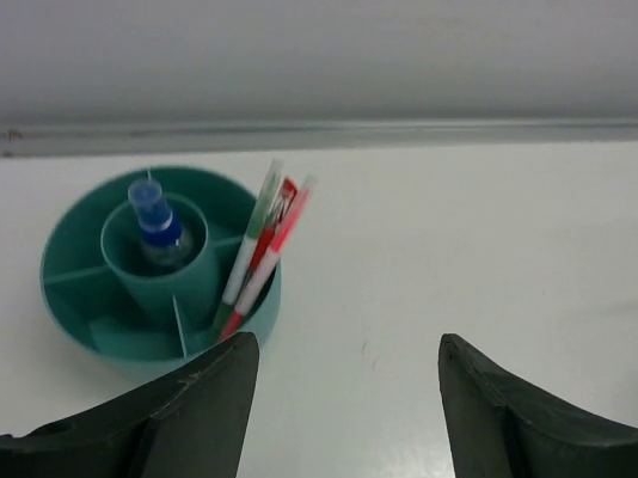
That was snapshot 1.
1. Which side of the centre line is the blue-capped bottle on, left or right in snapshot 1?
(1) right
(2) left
(2) left
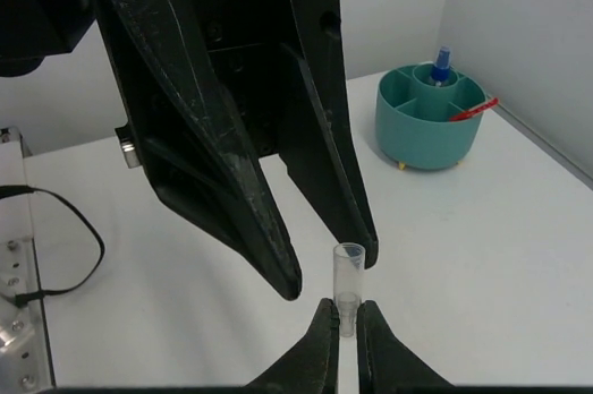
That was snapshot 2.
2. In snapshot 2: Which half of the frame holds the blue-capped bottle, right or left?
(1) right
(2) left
(1) right
